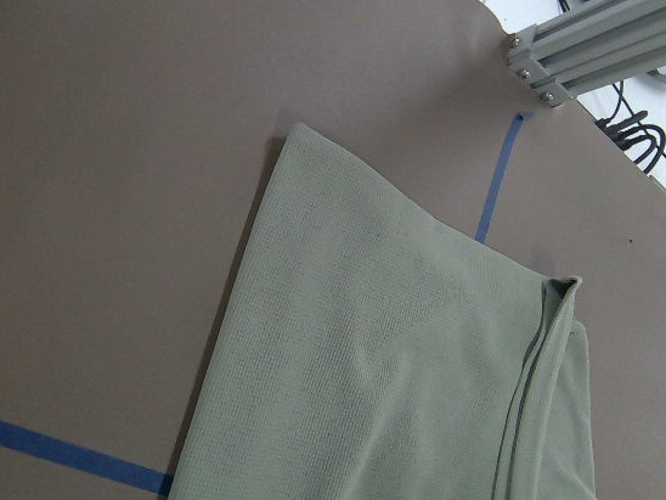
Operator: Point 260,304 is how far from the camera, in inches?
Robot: 12.7
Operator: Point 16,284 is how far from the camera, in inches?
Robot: 10.1
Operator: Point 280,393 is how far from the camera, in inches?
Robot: 12.8
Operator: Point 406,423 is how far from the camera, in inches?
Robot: 14.7
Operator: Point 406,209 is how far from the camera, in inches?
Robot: 15.5
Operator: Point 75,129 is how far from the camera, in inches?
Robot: 10.9
